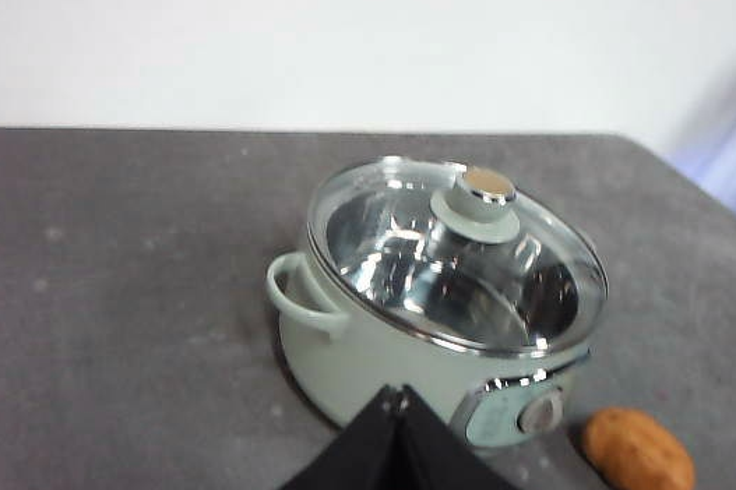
Question: Suppose a pointer is wrongly resting on the potato instead of the lid. To fix it, should it slide left or right in the picture?
Answer: left

Question: Sweeping a vertical line from the image's left edge toward its right, would it reach the potato before the lid?
Answer: no

Question: If the items were numbered upward starting from the bottom of the picture, which of the potato or the lid gets the larger number?
Answer: the lid

